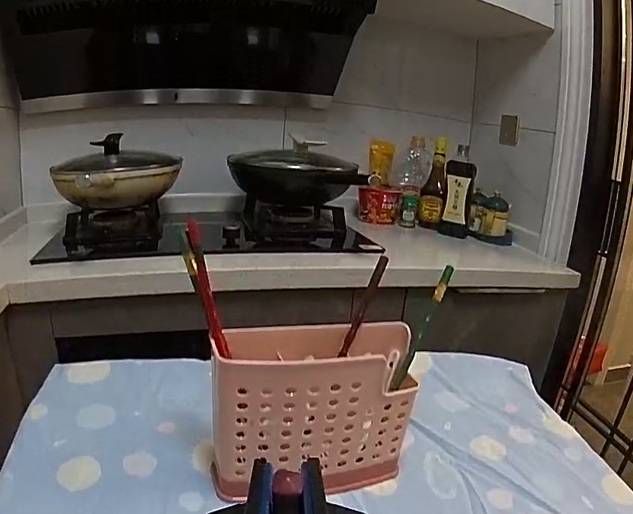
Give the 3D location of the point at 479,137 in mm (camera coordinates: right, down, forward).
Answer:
(558, -429, 1524)

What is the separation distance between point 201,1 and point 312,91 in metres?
0.443

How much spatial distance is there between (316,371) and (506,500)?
0.817 feet

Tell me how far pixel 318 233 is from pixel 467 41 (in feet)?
3.166

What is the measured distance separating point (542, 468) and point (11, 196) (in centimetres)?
134.1

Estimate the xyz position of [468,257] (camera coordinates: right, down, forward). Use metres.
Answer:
(0.370, -0.010, 1.105)

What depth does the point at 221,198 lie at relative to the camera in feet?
4.522

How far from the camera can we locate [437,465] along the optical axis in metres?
0.449

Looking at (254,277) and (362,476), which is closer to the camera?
(362,476)

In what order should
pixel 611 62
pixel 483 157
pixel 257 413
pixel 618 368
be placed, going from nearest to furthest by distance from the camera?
1. pixel 257 413
2. pixel 611 62
3. pixel 483 157
4. pixel 618 368

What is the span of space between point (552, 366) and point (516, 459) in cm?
86.1

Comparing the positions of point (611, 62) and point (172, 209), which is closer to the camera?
point (611, 62)

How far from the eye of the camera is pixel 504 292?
1.055 m

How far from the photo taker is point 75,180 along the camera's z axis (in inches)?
35.66

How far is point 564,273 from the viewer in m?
1.095

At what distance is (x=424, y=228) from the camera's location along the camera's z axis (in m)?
1.383

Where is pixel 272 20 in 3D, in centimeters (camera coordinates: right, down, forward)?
(-10.2, -62.2, 110.6)

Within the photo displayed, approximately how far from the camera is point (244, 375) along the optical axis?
0.344 meters

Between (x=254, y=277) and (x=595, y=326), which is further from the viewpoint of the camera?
(x=595, y=326)

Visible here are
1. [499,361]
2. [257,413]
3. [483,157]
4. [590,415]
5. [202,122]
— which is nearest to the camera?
[257,413]

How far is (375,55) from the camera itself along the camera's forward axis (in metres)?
1.410

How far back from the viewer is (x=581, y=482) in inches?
16.78

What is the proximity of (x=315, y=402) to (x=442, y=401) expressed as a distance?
27.5cm
